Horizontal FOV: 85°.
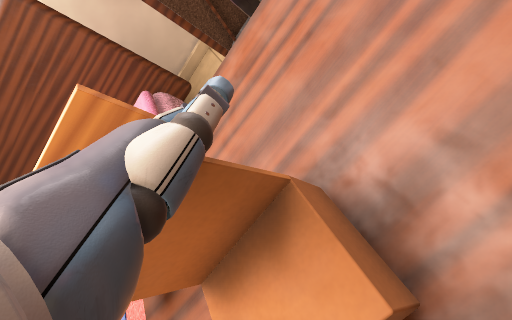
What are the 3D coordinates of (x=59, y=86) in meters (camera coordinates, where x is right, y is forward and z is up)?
(-1.039, 1.467, 0.389)

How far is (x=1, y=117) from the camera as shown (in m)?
1.441

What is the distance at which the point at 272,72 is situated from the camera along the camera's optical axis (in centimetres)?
33.9

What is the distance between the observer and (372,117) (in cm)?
23.2

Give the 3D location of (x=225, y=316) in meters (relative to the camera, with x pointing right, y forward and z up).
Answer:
(-0.024, 0.218, -0.123)

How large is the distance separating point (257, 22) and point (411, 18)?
0.719ft

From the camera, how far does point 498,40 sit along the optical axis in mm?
184

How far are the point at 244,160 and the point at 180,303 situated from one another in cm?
19.3

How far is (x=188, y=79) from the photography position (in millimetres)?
2302

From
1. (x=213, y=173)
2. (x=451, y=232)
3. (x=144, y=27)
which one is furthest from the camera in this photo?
(x=144, y=27)

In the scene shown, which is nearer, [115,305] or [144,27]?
[115,305]

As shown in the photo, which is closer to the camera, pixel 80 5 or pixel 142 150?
pixel 142 150

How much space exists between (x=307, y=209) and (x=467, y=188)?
0.328 ft

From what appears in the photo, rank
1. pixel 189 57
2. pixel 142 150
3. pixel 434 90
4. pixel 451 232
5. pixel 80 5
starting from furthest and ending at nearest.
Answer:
1. pixel 189 57
2. pixel 80 5
3. pixel 434 90
4. pixel 451 232
5. pixel 142 150

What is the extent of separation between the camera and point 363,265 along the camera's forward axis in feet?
0.539

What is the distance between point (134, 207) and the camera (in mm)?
72

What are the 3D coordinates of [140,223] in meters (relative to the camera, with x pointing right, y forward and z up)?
(-0.031, 0.075, -0.017)

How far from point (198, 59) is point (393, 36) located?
2195 mm

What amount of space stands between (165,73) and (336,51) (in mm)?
1582

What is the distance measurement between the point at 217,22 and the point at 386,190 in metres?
1.308

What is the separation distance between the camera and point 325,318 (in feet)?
0.536

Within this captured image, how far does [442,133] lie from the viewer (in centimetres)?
19.2
